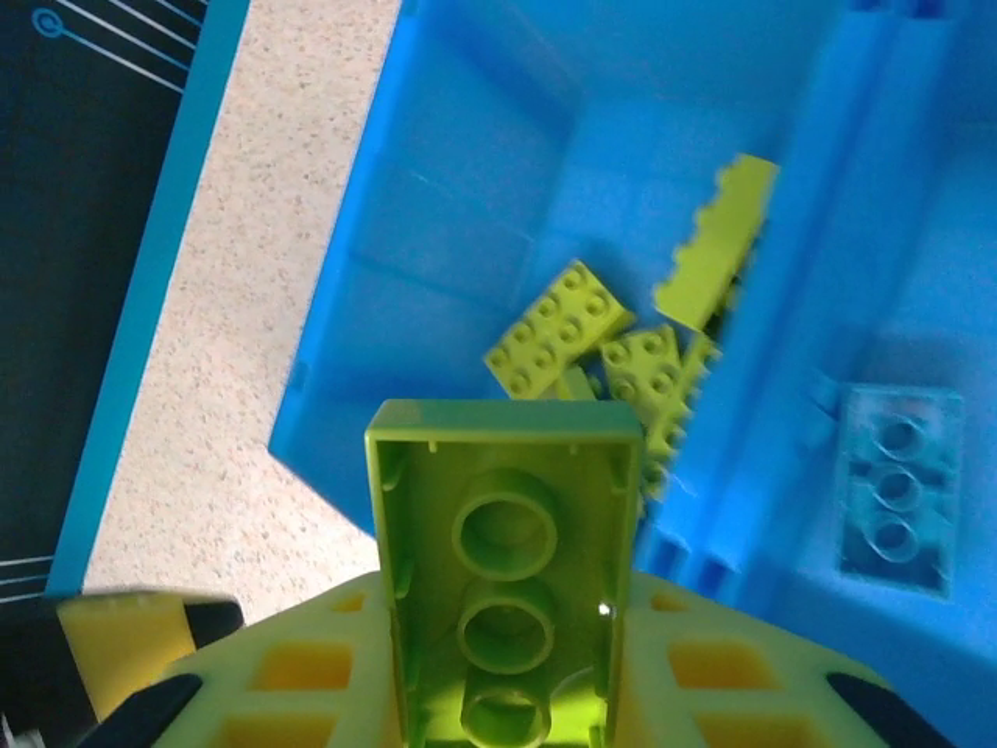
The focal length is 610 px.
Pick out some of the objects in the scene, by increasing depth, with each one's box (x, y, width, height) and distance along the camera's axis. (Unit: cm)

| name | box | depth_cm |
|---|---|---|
| blue toy brick | [837, 386, 126, 209] | 19.6 |
| blue plastic bin | [271, 0, 726, 746] | 25.9 |

